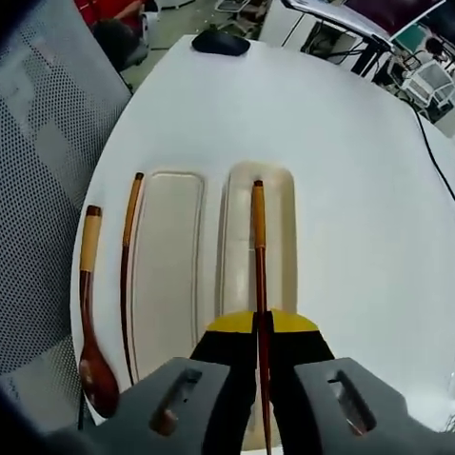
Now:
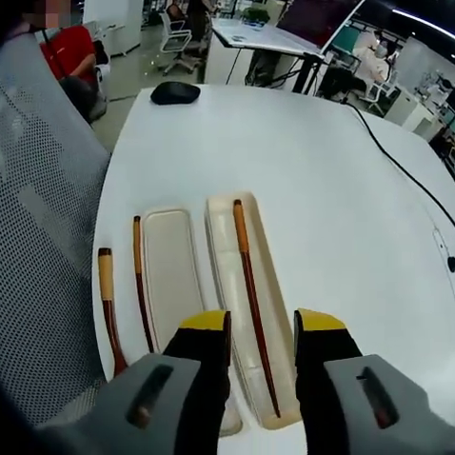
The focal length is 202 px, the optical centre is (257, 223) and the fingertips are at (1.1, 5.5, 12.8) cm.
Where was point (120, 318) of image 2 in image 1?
[97, 293]
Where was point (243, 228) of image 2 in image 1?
[262, 217]
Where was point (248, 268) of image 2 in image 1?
[262, 268]
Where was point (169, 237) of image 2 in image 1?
[173, 206]
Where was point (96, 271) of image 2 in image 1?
[80, 233]
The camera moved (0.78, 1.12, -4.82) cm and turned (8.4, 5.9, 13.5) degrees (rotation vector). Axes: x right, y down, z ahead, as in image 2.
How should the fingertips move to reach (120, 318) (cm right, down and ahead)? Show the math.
In image 1: (97, 293)
Lens distortion: too large to triangulate
Estimated depth ~ 14.2 cm
Right of the camera ~ -12.9 cm
Down from the camera ~ 9.0 cm
From the fingertips = (right, down, depth) - fingertips = (-12.9, 9.0, 14.2) - (1.1, 5.5, 12.8) = (-14.0, 3.5, 1.4) cm
Between the fingers? no
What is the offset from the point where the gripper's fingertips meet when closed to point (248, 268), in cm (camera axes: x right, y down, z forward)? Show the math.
In image 1: (262, 268)
Lens distortion: small
With the camera's turn undone = (262, 268) rotated by (-8.4, -5.9, -13.5) degrees = (256, 300)
Parallax in y = 300 - 268 = 32 px
Pixels from centre = 300 - 223 = 77 px
Depth = (focal length * move down - pixels from centre * move ahead) / parallax = (202 * 1.12 - 77 * (-4.82)) / 32 = (226.24 - (-371.14)) / 32 = 597.38 / 32 = 18.7 cm
Right of the camera = (x - centre x) * depth / focal length = (248 - 257) * 18.7 / 202 = -0.8 cm
Down from the camera = (y - centre y) * depth / focal length = (268 - 223) * 18.7 / 202 = 4.2 cm
From the fingertips = (right, down, depth) - fingertips = (-0.8, 4.2, 18.7) - (1.1, 5.5, 12.8) = (-1.9, -1.3, 5.9) cm
Between the fingers? no
